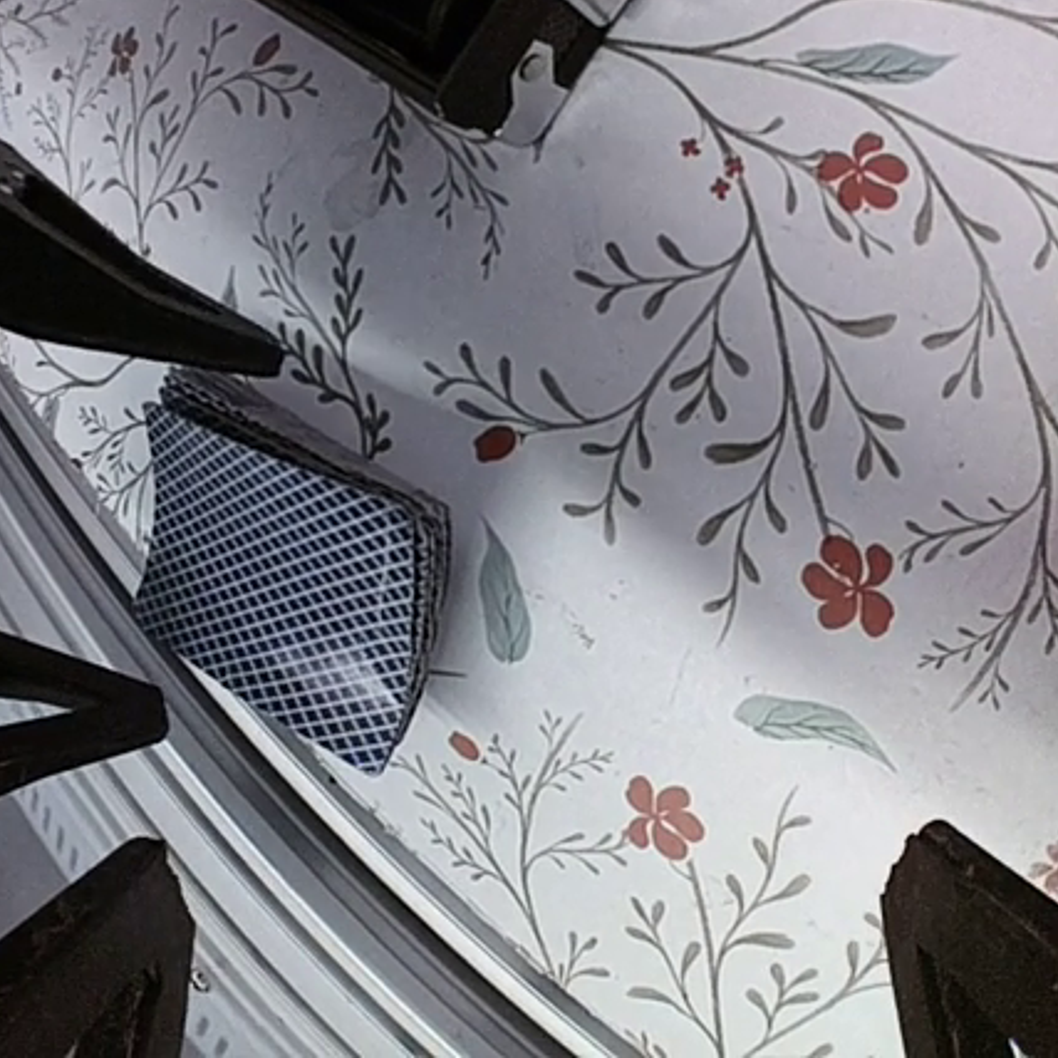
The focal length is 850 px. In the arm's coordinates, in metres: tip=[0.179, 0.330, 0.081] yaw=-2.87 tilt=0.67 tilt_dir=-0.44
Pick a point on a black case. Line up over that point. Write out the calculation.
Black case: at (442, 3)
Where the gripper would land: (724, 718)
Gap right in the picture ~ -0.033 m
Gap up in the picture ~ 0.131 m
Picture right, in the arm's axes = (cos(yaw), sin(yaw)) = (cos(-2.87), sin(-2.87)) = (-0.963, -0.268)
Picture up, in the arm's axes = (-sin(yaw), cos(yaw)) = (0.268, -0.963)
Move = gap right * picture right + gap up * picture up = -0.033 * (-0.963, -0.268) + 0.131 * (0.268, -0.963) = (0.067, -0.117) m
Goal = tip + move = (0.179, 0.330) + (0.067, -0.117) = (0.246, 0.213) m
Length of the move = sqrt(0.067**2 + (-0.117)**2) = 0.135 m
Lined up to begin with (within 0.02 m)? 0.135 >= 0.02, so no
